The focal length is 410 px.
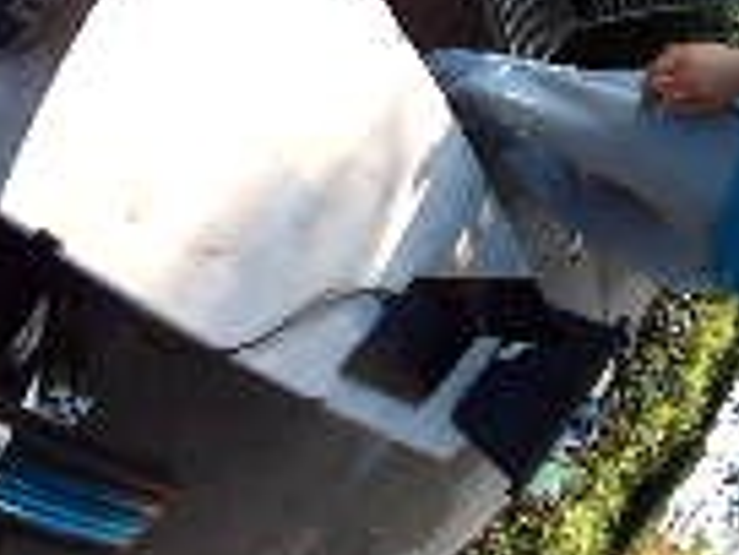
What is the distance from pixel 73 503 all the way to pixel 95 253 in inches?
12.67

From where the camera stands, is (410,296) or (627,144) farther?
(410,296)

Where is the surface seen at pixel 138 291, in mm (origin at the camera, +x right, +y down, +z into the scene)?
(-321, 27, 520)

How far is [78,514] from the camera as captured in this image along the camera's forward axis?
1.271ft

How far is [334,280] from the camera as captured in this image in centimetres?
72.0

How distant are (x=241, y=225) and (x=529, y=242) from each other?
1.874 metres

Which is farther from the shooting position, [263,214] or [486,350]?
[486,350]

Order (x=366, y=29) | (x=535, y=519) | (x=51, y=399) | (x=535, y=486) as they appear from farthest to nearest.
1. (x=535, y=519)
2. (x=535, y=486)
3. (x=366, y=29)
4. (x=51, y=399)

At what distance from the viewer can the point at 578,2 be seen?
3.349 feet

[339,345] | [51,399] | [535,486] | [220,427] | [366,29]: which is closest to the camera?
[51,399]

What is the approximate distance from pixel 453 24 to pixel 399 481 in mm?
2312

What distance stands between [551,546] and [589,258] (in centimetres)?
326.8

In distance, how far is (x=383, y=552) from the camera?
2.731 m

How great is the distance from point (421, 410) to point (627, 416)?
460.0cm

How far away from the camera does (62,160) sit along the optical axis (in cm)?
38.5

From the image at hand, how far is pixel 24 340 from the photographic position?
569 mm

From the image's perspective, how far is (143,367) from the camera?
110.0cm

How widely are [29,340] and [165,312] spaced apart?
0.310 m

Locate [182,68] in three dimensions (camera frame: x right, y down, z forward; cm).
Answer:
(-22.5, -25.7, 42.7)

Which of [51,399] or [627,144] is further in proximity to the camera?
[627,144]

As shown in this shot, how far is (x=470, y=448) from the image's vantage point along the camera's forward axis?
2.759m

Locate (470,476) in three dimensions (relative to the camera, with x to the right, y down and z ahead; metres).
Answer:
(0.792, 1.485, 2.994)

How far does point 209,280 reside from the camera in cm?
57.9
